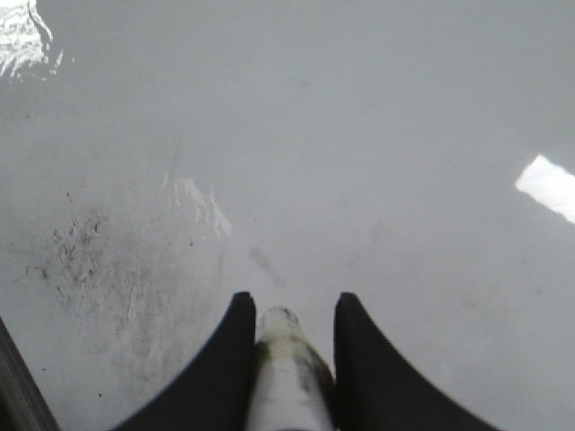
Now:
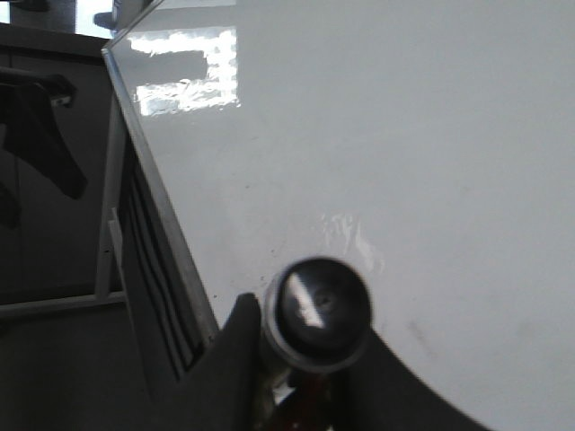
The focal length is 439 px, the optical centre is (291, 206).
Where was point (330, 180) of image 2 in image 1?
[137, 95]
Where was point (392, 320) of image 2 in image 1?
[231, 251]
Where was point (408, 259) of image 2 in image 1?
[243, 177]
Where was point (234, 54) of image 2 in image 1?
out of view
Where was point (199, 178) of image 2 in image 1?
out of view
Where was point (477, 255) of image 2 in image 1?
[320, 159]
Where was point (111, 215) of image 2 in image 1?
out of view
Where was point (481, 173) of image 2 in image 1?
[314, 67]
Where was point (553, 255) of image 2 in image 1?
[398, 146]
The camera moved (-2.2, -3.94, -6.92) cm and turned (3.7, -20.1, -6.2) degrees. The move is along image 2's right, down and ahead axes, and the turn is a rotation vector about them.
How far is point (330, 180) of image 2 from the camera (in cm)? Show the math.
In image 1: (137, 95)
Lens distortion: small
Corrected for the turn = (137, 95) rotated by (-3.7, 20.1, 6.2) degrees = (308, 123)
Disparity in y = 123 - 180 = -57 px
Pixels from centre = 123 - 206 = -83 px
Depth = (focal length × move down - pixels from centre × move ahead) / disparity = (439 × (-3.94) - (-83) × (-6.92)) / (-57) = (-1729.66 - 574.36) / (-57) = -2304.02 / (-57) = 40.4 cm
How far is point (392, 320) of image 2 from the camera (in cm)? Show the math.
In image 1: (231, 251)
Lens distortion: small
Corrected for the turn = (231, 251) rotated by (-3.7, 20.1, 6.2) degrees = (380, 282)
Disparity in y = 282 - 320 = -38 px
Pixels from centre = 282 - 206 = 76 px
Depth = (focal length × move down - pixels from centre × move ahead) / disparity = (439 × (-3.94) - 76 × (-6.92)) / (-38) = (-1729.66 - (-525.92)) / (-38) = -1203.74 / (-38) = 31.7 cm
